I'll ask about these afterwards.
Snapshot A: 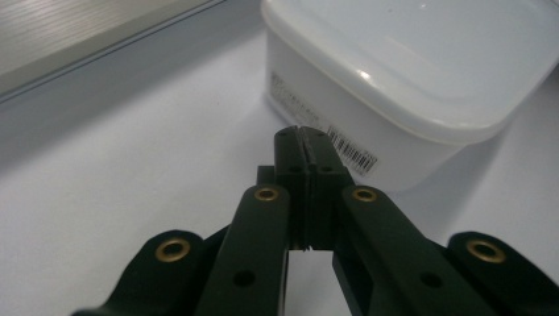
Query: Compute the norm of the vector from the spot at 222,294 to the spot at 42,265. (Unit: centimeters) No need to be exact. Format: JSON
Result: {"result_cm": 11}
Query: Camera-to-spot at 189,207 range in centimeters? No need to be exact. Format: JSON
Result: {"result_cm": 14}
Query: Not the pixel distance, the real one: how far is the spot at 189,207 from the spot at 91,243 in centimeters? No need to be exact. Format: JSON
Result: {"result_cm": 4}
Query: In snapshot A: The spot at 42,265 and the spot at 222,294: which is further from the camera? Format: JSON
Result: {"result": "spot at 42,265"}
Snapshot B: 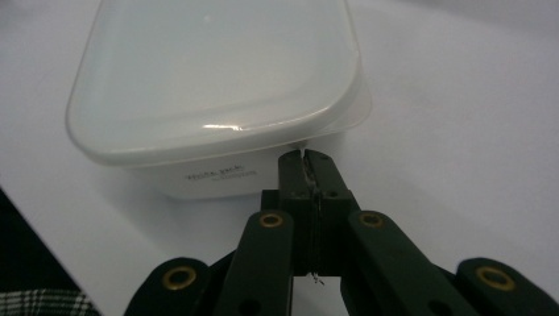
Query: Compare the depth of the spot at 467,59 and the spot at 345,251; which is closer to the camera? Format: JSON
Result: {"result": "spot at 345,251"}
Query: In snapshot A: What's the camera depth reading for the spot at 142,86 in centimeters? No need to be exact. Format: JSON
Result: {"result_cm": 17}
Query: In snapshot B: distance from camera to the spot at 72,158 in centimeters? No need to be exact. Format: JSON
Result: {"result_cm": 19}
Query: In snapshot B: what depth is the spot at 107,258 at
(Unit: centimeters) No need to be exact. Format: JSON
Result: {"result_cm": 16}
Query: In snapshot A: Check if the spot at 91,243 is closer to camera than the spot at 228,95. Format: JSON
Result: {"result": true}
